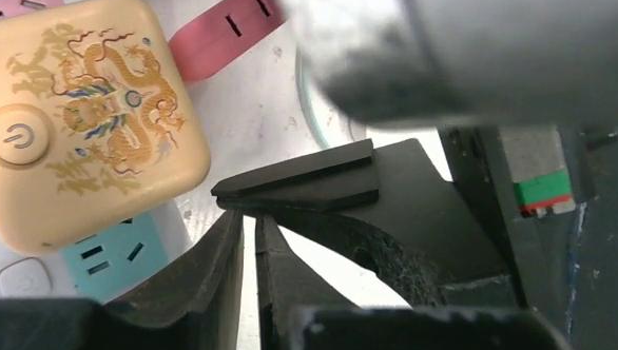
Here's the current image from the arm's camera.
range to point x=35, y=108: 10.1 centimeters.
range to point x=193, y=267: 9.1 centimeters.
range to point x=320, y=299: 7.9 centimeters.
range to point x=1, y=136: 9.7 centimeters.
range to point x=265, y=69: 22.9 centimeters.
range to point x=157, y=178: 11.6 centimeters.
